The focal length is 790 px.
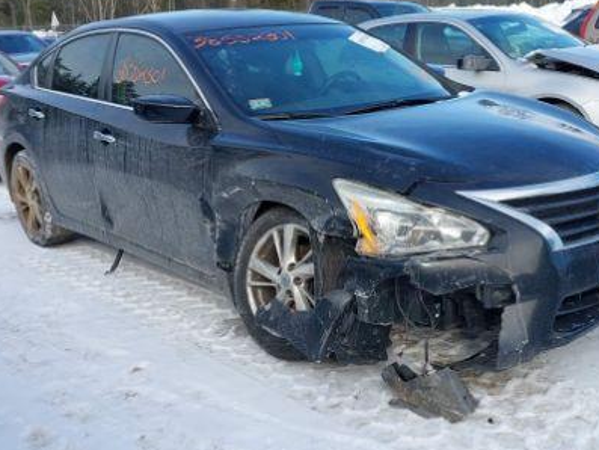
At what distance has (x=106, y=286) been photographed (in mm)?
5161

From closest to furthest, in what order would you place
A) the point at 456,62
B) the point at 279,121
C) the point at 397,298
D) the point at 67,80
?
the point at 397,298 < the point at 279,121 < the point at 67,80 < the point at 456,62

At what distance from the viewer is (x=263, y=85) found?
4.19 meters

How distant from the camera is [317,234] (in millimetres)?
3378

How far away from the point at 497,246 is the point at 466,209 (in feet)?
0.62

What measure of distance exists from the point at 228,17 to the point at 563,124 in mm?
2128

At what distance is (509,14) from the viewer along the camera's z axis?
28.5 feet

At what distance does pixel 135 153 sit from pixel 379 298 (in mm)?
2023

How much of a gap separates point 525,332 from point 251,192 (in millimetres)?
1420

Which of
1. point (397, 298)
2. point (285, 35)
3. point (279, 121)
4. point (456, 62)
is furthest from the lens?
point (456, 62)

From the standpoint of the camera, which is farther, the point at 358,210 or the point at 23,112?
the point at 23,112

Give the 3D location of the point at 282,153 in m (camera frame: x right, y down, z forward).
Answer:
(-0.07, -0.33, 3.62)

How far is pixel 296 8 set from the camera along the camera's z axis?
51.5m

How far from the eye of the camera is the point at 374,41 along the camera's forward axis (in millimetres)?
4966

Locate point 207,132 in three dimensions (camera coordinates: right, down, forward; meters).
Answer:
(-0.46, -0.47, 4.03)

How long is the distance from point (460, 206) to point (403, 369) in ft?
2.59

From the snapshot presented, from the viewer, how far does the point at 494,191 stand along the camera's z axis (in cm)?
312

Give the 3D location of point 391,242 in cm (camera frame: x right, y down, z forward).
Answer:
(37, 7, 314)

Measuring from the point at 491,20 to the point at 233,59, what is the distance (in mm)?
4931

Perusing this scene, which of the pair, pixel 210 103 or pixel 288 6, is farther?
pixel 288 6

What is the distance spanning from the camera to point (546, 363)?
3615 mm

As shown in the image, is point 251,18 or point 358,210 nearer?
point 358,210

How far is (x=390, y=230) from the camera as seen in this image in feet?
10.3
